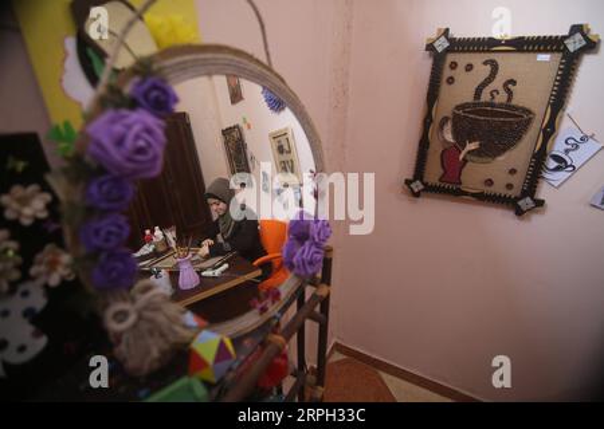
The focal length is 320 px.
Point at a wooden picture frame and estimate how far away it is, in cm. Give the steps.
Position in the image: (494, 114)
Edge pixels: (446, 193), (576, 24)
Apparent size = sqrt((576 - 446)**2 + (193 - 24)**2) = 213 px
Physical size ~ 73.0 cm
Depth = focal length * physical size / apparent size = 320 * 73.0 / 213 = 109.7 cm
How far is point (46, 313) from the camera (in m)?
0.563
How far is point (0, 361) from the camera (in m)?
0.537
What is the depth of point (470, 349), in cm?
144.9
